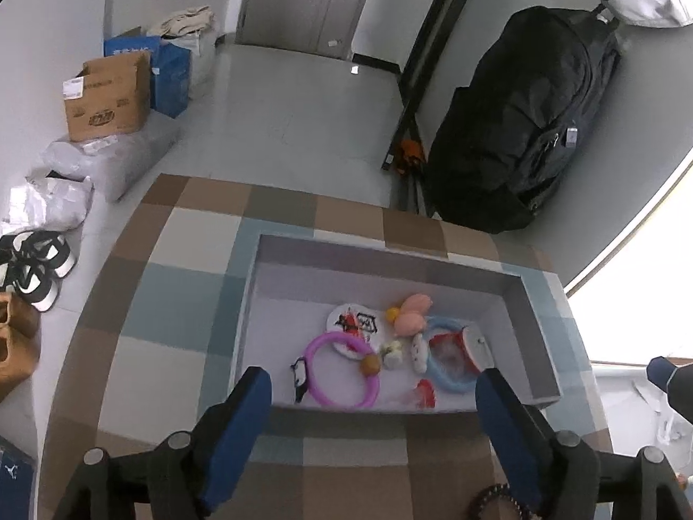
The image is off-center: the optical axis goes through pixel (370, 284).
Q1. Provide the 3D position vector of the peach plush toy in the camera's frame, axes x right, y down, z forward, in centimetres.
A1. (2.6, 1.8, 22.2)

